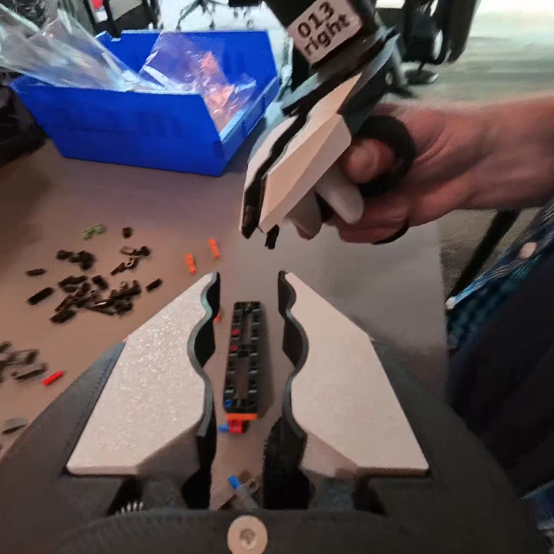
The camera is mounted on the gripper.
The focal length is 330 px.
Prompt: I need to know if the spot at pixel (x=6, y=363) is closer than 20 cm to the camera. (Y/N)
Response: N

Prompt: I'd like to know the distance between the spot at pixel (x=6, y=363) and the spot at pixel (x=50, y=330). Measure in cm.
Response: approx 4.2 cm

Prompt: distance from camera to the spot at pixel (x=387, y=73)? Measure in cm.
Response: Somewhere near 17.6 cm.

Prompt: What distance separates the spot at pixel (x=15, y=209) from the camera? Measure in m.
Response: Roughly 0.415 m.

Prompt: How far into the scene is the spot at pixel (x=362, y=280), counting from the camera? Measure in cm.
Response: Somewhere near 31.2 cm.

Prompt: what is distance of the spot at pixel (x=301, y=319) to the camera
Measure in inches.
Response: The camera is 4.0 in from the spot at pixel (x=301, y=319).

